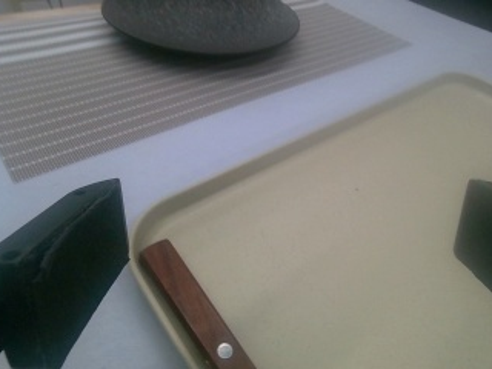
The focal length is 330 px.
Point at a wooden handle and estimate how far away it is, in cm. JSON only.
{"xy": [160, 262], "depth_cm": 15.7}
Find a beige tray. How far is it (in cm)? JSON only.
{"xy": [311, 236], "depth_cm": 19.2}
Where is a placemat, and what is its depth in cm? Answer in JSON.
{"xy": [77, 91], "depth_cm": 26.5}
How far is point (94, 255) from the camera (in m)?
0.07
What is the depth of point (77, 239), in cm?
6.7
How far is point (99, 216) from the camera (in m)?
0.07
